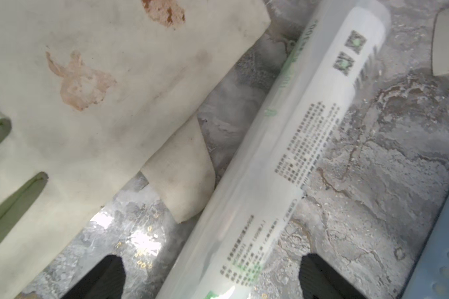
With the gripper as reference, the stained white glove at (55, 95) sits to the left.
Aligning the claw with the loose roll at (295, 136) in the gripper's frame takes 0.05 m right and 0.04 m up.
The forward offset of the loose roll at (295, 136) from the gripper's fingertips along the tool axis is 0.05 m.
